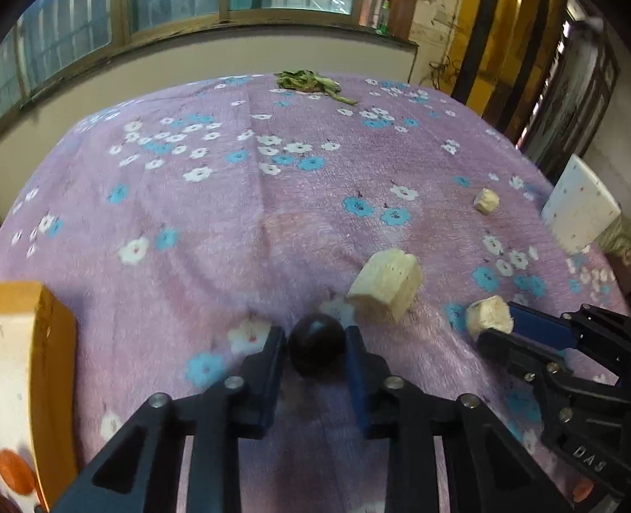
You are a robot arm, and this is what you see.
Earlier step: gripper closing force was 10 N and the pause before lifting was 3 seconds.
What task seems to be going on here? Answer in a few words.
Gripping a dark round object
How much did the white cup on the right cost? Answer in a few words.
Can't tell from the photo
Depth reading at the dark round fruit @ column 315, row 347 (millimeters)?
I'd estimate 108 mm.
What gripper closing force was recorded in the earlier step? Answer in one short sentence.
The gripper closing force was 10 N.
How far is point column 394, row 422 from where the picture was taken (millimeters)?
Maybe 62 mm.
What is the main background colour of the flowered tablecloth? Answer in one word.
Purple
